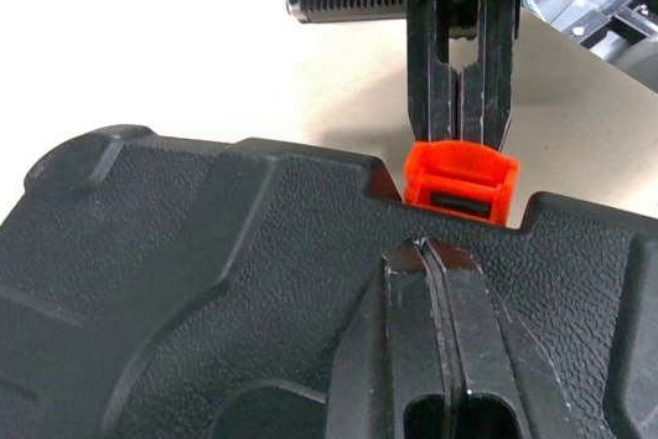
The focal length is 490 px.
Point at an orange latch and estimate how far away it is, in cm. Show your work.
Position in the image: (460, 179)
Opposite edges: (404, 165), (514, 190)
Span in the image = √((514 - 404)² + (190 - 165)²) = 113 px
Physical span ≈ 2.8 cm
Distance from the camera = focal length × physical span / span in the image = 490 × 2.8 / 113 = 12.1 cm
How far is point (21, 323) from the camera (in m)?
0.112
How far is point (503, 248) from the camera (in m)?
0.101
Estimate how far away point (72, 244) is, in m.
0.120
